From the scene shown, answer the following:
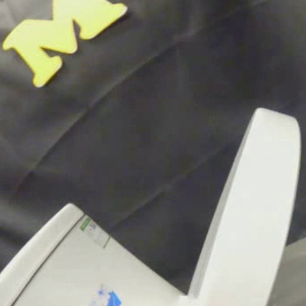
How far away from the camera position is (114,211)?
109.2cm

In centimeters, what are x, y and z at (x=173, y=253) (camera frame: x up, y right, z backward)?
(-46.0, 7.0, -109.5)

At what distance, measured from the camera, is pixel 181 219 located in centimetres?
103.6

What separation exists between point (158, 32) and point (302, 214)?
87.1 centimetres

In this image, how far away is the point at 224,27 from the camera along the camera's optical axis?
0.783 meters

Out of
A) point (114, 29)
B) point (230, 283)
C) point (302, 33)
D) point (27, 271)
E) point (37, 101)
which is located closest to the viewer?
point (230, 283)

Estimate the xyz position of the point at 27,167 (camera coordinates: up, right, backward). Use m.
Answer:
(-0.027, -0.527, -1.101)

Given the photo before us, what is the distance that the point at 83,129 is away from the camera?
990 millimetres

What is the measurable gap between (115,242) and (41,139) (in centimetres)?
62.2

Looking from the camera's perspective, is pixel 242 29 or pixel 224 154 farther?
pixel 224 154

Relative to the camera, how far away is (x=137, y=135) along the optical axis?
958mm

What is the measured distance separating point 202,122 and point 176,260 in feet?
2.125

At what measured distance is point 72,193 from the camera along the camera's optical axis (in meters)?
1.101

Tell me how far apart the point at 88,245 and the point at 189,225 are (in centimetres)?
56.2

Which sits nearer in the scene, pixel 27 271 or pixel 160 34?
pixel 27 271

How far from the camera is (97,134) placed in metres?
0.986

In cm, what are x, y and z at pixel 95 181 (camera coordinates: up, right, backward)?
(-10.8, -21.9, -105.9)

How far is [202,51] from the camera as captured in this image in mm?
824

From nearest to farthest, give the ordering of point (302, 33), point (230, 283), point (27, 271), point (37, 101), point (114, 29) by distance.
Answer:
point (230, 283)
point (27, 271)
point (302, 33)
point (114, 29)
point (37, 101)

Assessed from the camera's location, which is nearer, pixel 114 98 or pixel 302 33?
pixel 302 33

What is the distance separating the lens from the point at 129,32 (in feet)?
2.774

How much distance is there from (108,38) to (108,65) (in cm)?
10.8

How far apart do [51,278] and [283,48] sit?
2.887 feet
